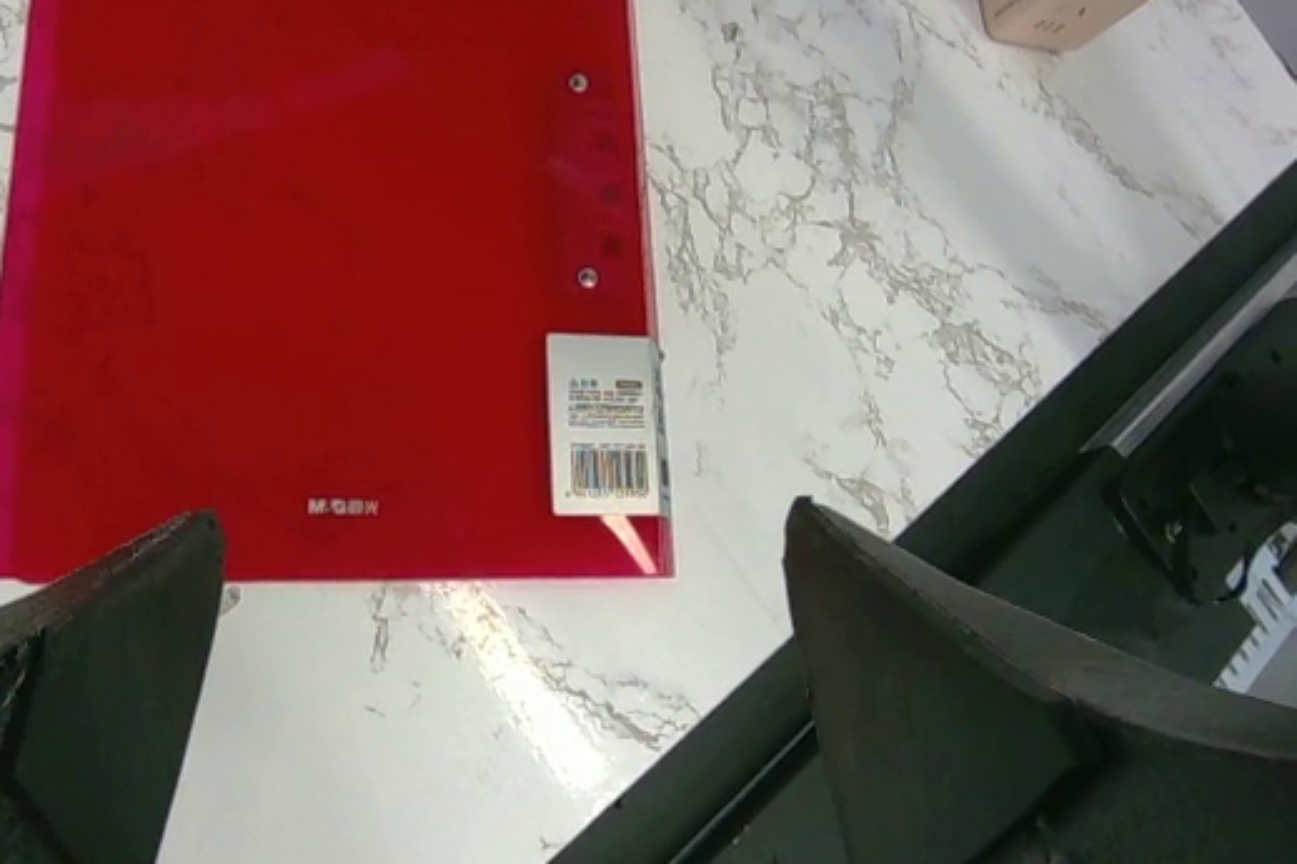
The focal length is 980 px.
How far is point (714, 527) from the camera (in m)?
0.39
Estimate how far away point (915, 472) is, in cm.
43.2
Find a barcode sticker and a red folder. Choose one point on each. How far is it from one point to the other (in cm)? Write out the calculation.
Barcode sticker: at (604, 379), depth ≈ 37.9 cm
Red folder: at (326, 174), depth ≈ 37.3 cm
Difference across the image ≈ 13.2 cm
Depth difference = 37.9 - 37.3 = 0.6 cm
Distance = √(difference across the image² + depth difference²) = √(13.2² + 0.6²) = 13.2 cm
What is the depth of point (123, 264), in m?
0.34
